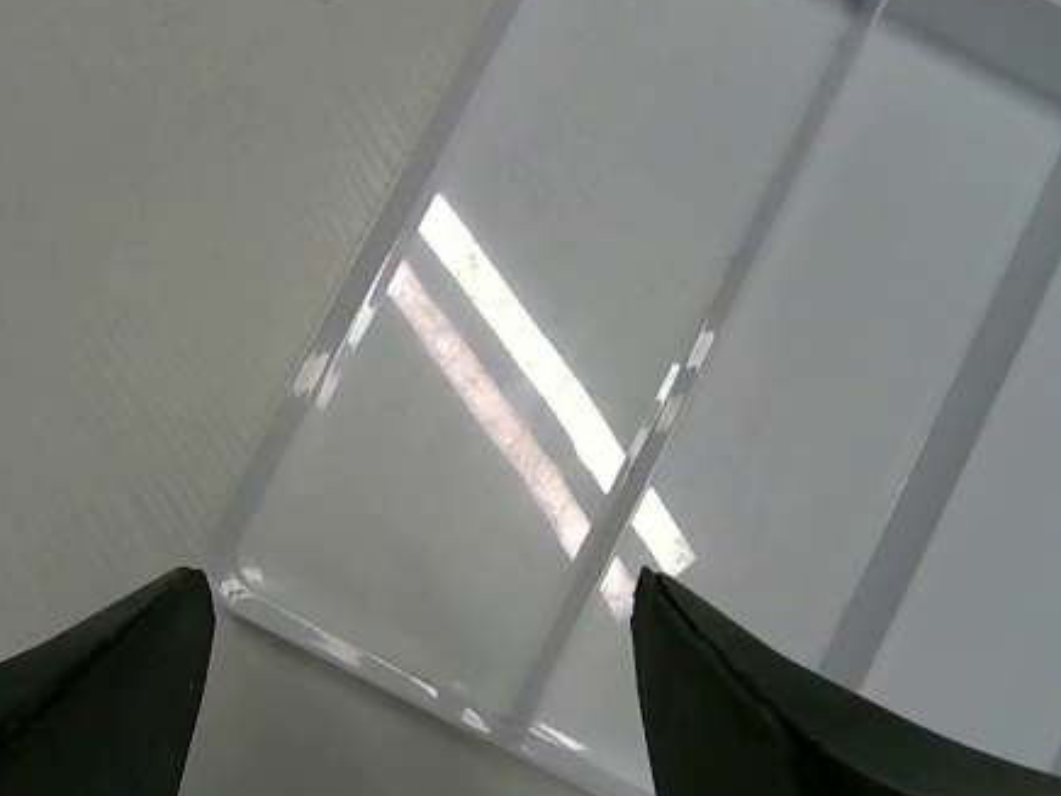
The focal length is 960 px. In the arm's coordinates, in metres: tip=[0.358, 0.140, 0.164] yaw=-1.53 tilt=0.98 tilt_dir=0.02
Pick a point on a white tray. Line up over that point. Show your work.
White tray: pixel (414, 665)
Going straight down, the gripper lands at: (424, 588)
Gap right in the picture: about -0.002 m
Gap up in the picture: about -0.023 m
Picture right, in the arm's axes = (cos(yaw), sin(yaw)) = (cos(-1.53), sin(-1.53)) = (0.041, -0.999)
Picture up, in the arm's axes = (-sin(yaw), cos(yaw)) = (0.999, 0.041)
Move = gap right * picture right + gap up * picture up = -0.002 * (0.041, -0.999) + (-0.023) * (0.999, 0.041) = (-0.023, 0.001) m
Target = tip + move = (0.358, 0.140) + (-0.023, 0.001) = (0.335, 0.141) m
Length of the move = sqrt((-0.023)^2 + 0.001^2) = 0.023 m
Already lined up (within 0.02 m)? 0.023 >= 0.02, so no
